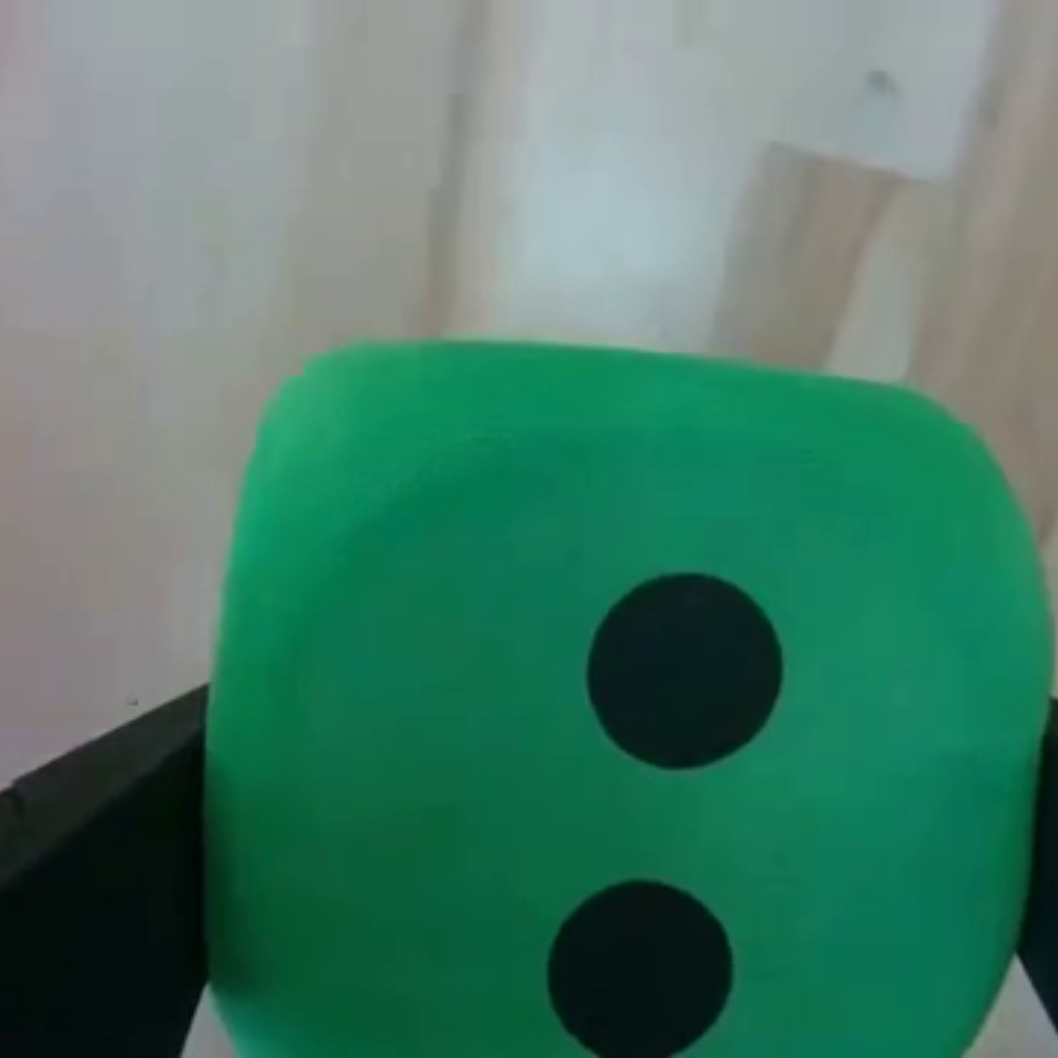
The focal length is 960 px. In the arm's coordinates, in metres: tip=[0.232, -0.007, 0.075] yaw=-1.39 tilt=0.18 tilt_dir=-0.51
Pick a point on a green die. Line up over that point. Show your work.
Green die: pixel (627, 706)
Going straight down, the gripper lands at: (610, 703)
Offset right in the image ≈ -0.004 m
Offset up in the image ≈ 0.011 m
Image right, in the arm's axes = (cos(yaw), sin(yaw)) = (cos(-1.39), sin(-1.39)) = (0.180, -0.984)
Image up, in the arm's axes = (-sin(yaw), cos(yaw)) = (0.984, 0.180)
Move = offset right · image right + offset up · image up = -0.004 · (0.180, -0.984) + 0.011 · (0.984, 0.180) = (0.010, 0.006) m
Target = tip + move = (0.232, -0.007) + (0.010, 0.006) = (0.242, -0.001) m
Length of the move = √(0.010² + 0.006²) = 0.012 m
Lined up before the move (within 0.02 m)? 0.012 < 0.02, so yes
